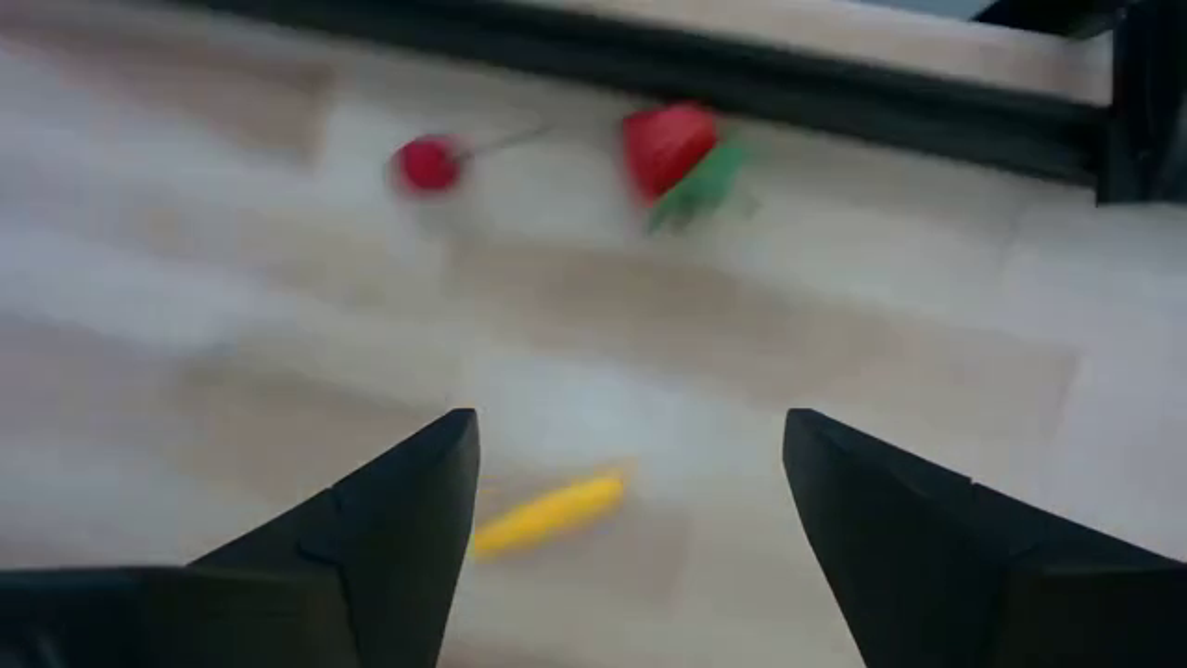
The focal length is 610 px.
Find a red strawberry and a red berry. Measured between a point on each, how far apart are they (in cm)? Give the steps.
Red strawberry: pixel (670, 132), depth ~ 18.7 cm
Red berry: pixel (427, 160), depth ~ 20.7 cm
Offset in the image plane ~ 8.0 cm
Depth offset = 20.7 - 18.7 = 2.0 cm
Straight-line distance = sqrt(offset in the image plane**2 + depth offset**2) = sqrt(8.0**2 + 2.0**2) = 8.2 cm
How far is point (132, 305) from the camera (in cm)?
24.3
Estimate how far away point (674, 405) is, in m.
0.222
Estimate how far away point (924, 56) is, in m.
0.193
